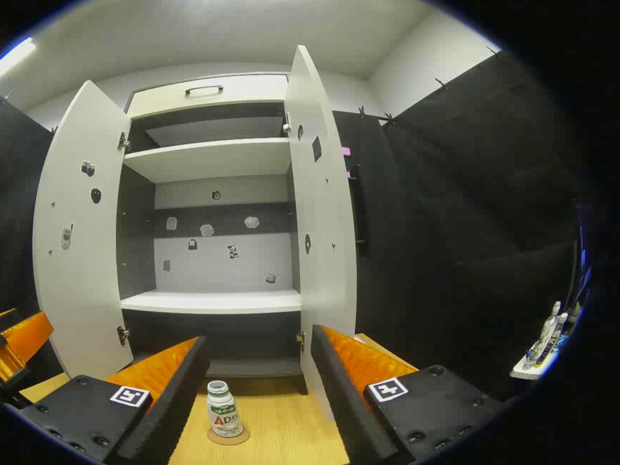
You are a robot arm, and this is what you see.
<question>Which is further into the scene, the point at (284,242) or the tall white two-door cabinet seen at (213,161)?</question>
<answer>point at (284,242)</answer>
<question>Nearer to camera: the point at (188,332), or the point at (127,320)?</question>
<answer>point at (127,320)</answer>
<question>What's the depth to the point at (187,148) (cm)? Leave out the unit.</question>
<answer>49.4</answer>
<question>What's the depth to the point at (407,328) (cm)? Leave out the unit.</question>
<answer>110.5</answer>
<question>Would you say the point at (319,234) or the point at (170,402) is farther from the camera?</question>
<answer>point at (319,234)</answer>
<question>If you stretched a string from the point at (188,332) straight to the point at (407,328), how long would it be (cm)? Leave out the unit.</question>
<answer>110.8</answer>
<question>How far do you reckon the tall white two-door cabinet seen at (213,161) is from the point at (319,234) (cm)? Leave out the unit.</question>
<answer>45.1</answer>
